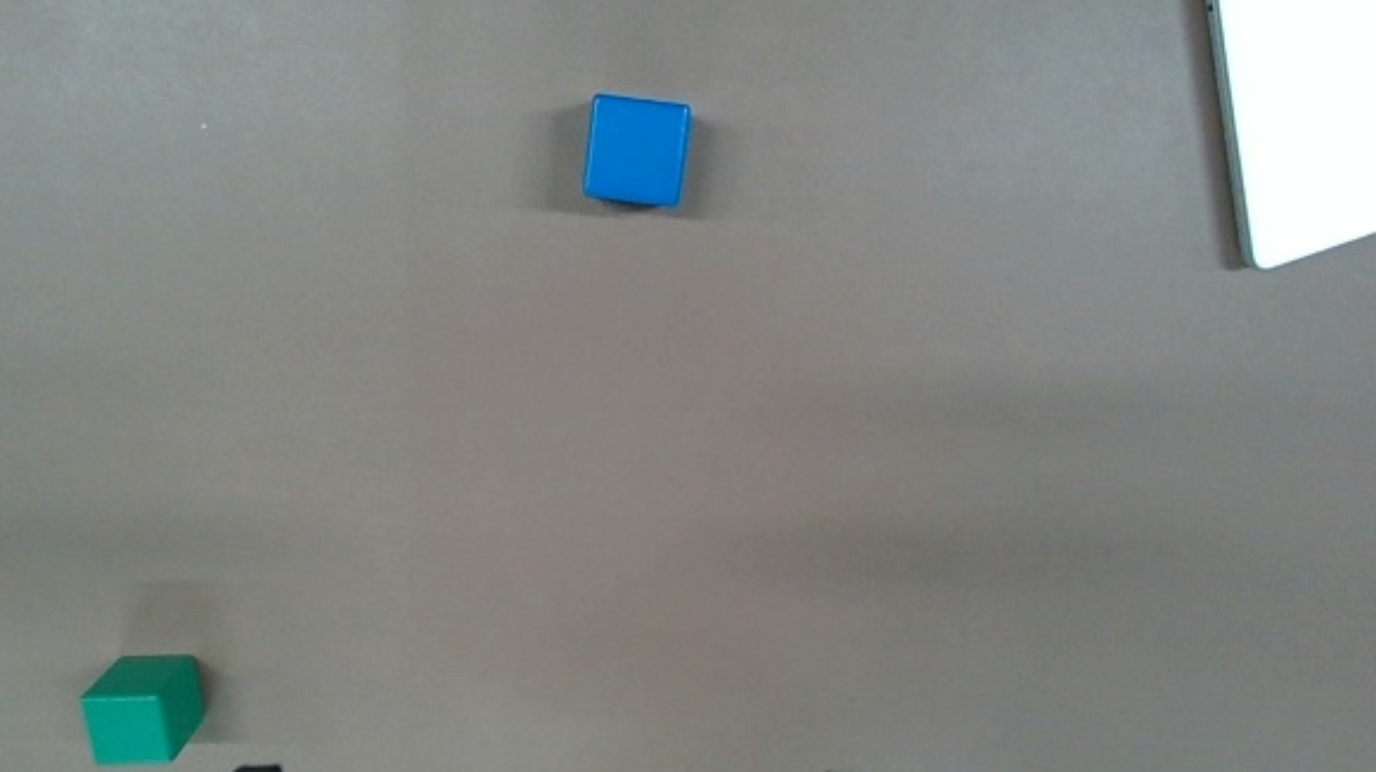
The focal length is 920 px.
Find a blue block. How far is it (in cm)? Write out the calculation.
Position in the image: (635, 140)
Opposite edges: (629, 203), (643, 97)
Apparent span = √((643 - 629)² + (203 - 97)²) = 107 px
Physical span ≈ 5.2 cm
Distance from the camera = focal length × physical span / apparent span = 920 × 5.2 / 107 = 44.7 cm
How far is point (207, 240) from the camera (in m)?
0.515
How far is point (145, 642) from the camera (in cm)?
58.9
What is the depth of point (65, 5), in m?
0.477
